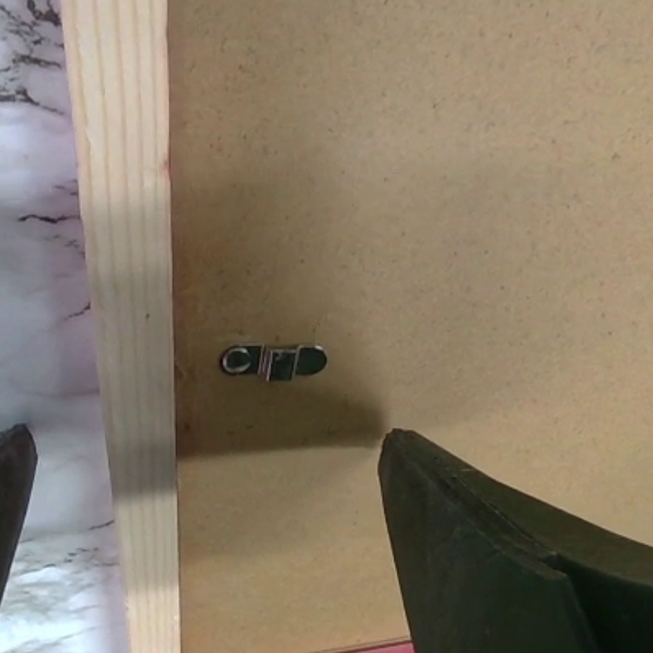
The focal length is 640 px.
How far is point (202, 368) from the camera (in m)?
0.142
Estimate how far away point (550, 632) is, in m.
0.072
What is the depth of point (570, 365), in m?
0.162
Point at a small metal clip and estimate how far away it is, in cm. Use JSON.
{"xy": [278, 365], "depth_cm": 14.5}
